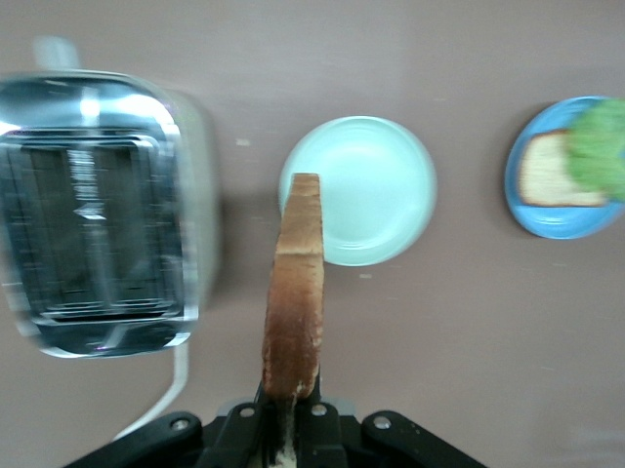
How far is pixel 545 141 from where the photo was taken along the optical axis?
20.13 inches

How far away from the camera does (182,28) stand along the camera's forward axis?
441mm

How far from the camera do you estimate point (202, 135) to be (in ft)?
1.38

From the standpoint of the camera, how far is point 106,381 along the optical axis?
0.56 m

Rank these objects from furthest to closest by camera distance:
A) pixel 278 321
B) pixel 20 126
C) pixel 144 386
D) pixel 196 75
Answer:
pixel 144 386, pixel 196 75, pixel 20 126, pixel 278 321

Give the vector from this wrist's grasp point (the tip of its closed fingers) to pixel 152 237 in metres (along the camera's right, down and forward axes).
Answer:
(-0.130, -0.063, 0.161)

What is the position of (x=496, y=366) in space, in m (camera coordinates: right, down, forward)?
(0.305, 0.216, 0.634)

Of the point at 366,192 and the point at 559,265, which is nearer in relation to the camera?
the point at 366,192

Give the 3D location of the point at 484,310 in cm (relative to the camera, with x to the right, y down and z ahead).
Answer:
(27.0, 11.6, 60.0)

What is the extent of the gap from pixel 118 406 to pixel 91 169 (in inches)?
16.89

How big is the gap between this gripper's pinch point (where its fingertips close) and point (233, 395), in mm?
479

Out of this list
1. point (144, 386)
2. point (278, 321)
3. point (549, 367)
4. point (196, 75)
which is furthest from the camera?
point (549, 367)

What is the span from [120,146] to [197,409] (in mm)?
448

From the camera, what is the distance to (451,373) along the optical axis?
2.059 feet

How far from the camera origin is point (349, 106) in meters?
0.49

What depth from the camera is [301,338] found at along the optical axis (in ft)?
0.36

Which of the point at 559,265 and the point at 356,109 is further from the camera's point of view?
the point at 559,265

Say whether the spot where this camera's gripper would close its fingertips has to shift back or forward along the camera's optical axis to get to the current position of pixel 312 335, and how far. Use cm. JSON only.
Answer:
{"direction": "back", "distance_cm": 5.3}

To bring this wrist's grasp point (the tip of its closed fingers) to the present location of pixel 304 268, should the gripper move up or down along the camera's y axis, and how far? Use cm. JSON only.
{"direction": "up", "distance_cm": 5.3}

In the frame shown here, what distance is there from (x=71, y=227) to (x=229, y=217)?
8.29 inches

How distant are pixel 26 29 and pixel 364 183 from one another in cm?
43.1

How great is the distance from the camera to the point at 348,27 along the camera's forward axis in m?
0.46

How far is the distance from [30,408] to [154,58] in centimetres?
53.2

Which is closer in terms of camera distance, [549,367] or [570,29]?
[570,29]

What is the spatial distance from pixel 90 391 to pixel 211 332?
204mm

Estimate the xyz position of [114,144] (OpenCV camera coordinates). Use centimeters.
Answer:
(-16.0, -7.4, 29.9)

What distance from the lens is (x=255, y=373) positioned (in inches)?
23.01
